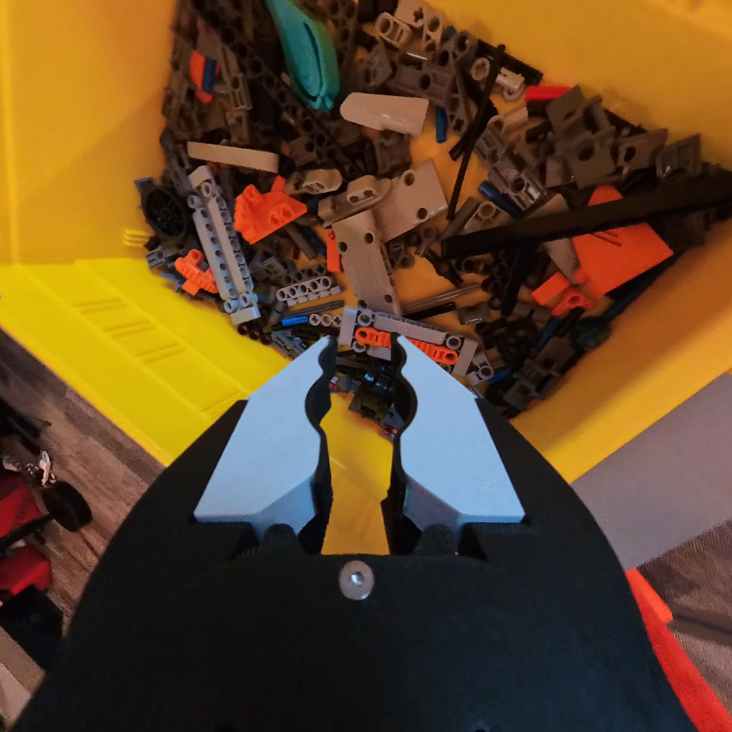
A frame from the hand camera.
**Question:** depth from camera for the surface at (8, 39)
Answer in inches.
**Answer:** I'd say 4.8 inches.

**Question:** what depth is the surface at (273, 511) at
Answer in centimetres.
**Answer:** I'd estimate 6.5 centimetres.

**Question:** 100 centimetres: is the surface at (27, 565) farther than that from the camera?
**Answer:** Yes

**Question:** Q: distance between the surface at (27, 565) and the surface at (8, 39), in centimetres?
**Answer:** About 422.6 centimetres, straight-line.

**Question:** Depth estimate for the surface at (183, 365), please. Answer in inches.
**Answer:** Estimated at 6.6 inches.

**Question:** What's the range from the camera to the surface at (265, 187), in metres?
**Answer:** It's roughly 0.173 metres from the lens.

